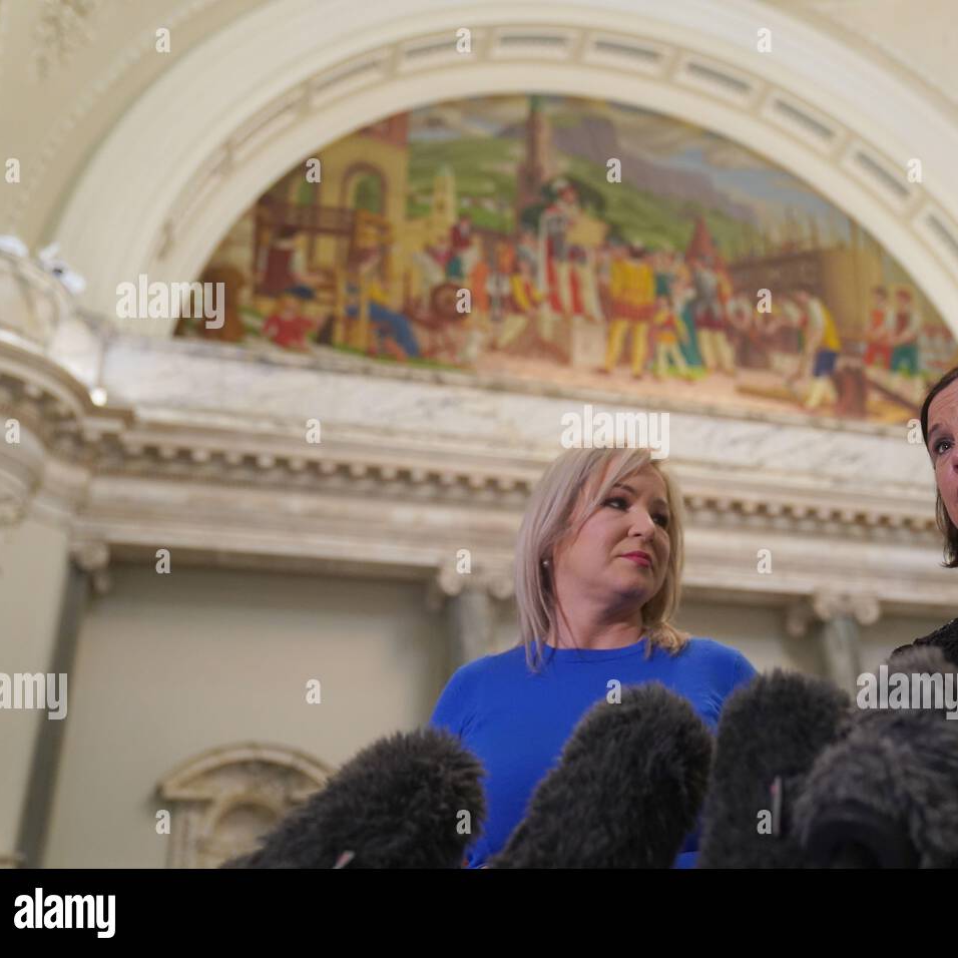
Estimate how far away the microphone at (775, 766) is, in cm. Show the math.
Edge pixels: (799, 673), (735, 868)
Real span across the line of sight ≈ 17.4 cm
Span in pixels = √((799 - 735)² + (868 - 673)²) = 205 px
Focal length ≈ 1220 px
Distance = focal length × real span / span in pixels = 1220 × 17.4 / 205 = 103.6 cm
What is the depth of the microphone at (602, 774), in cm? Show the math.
Edge pixels: (660, 686), (539, 869)
Real span across the line of sight ≈ 20.9 cm
Span in pixels = √((660 - 539)² + (869 - 686)²) = 219 px
Distance = focal length × real span / span in pixels = 1220 × 20.9 / 219 = 116.4 cm
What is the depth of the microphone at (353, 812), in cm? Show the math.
Edge pixels: (224, 865), (463, 864)
Real span across the line of sight ≈ 22.8 cm
Span in pixels = √((463 - 224)² + (865 - 864)²) = 239 px
Distance = focal length × real span / span in pixels = 1220 × 22.8 / 239 = 116.4 cm
